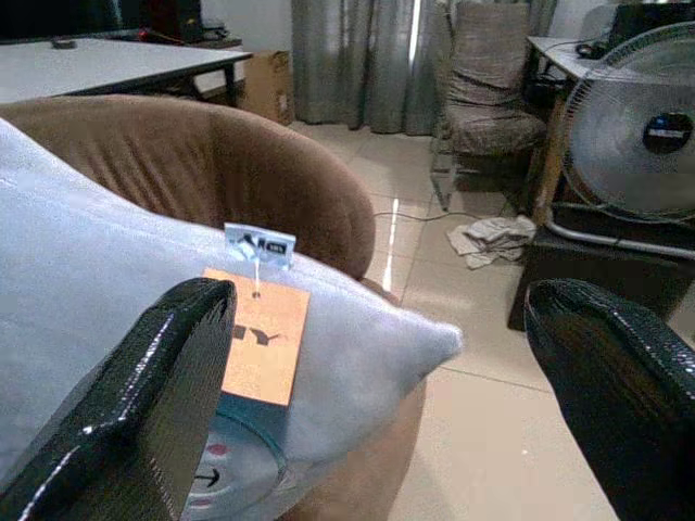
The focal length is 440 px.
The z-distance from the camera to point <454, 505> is 34in.
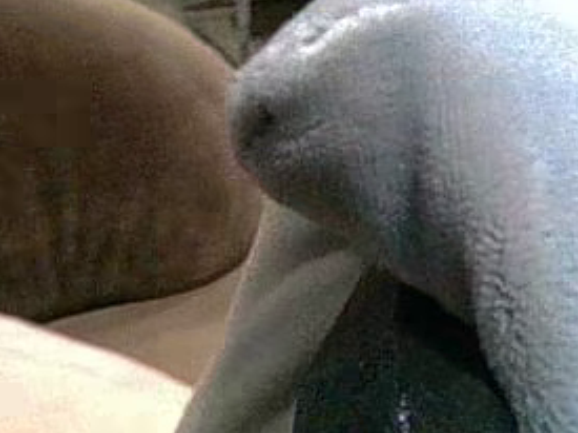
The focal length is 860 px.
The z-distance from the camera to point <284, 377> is 4in.
